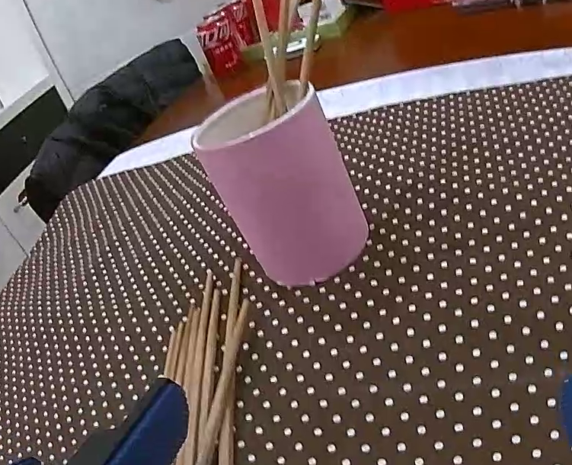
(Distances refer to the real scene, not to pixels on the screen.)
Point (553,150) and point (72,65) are fifty-seven inches apart.
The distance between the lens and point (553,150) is twelve inches.
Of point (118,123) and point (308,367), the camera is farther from point (118,123).
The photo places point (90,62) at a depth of fifty-two inches.
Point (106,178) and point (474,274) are twenty-one inches apart.
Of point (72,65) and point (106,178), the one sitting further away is point (72,65).
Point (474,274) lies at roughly ten inches from the camera.
